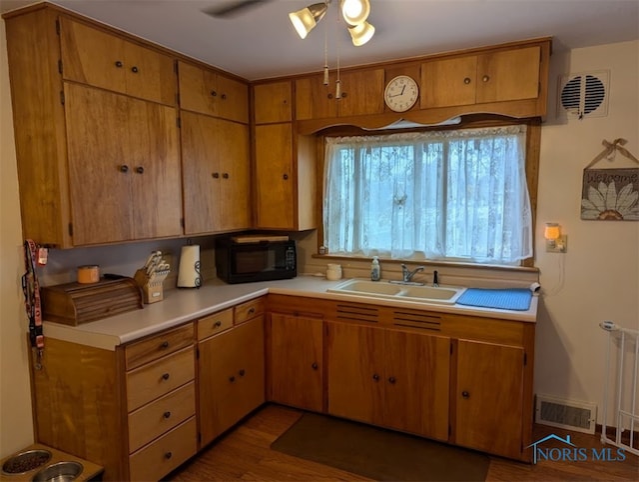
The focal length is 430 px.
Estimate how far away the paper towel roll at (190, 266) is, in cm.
301.0
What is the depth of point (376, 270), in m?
3.217
